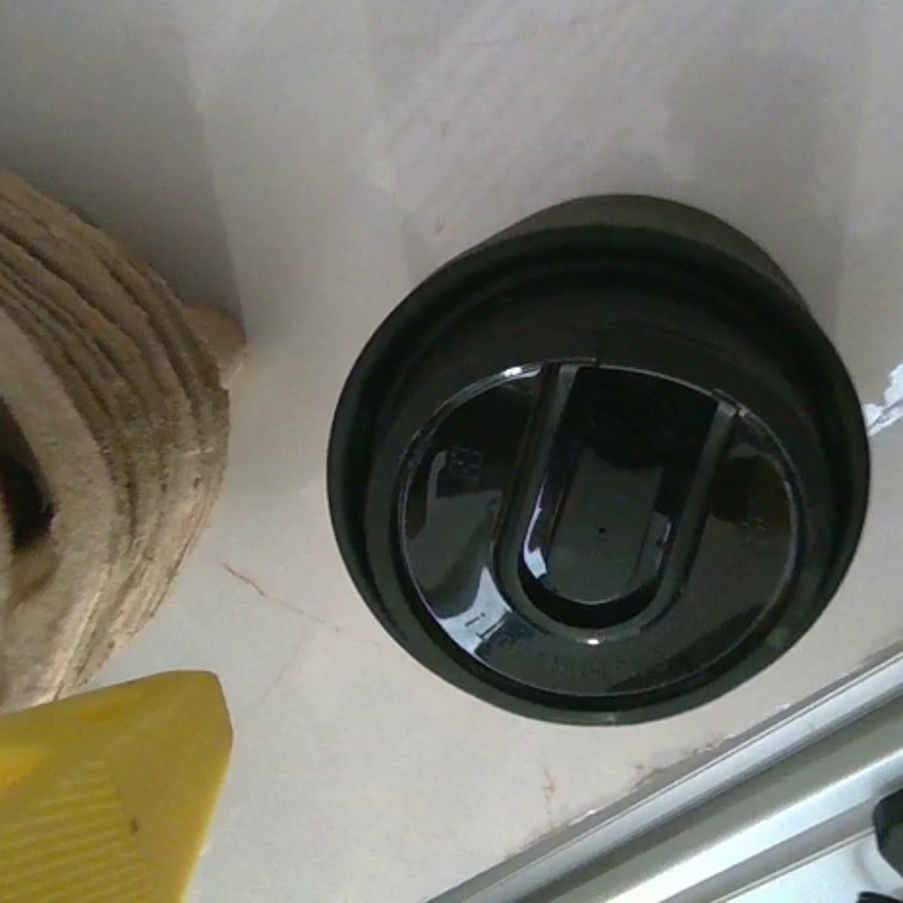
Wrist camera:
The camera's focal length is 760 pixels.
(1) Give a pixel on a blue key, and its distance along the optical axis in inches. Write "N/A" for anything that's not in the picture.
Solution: N/A
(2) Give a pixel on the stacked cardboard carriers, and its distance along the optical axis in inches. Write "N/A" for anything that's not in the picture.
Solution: 62,422, 4.4 inches
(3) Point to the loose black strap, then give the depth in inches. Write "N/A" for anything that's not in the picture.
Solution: N/A
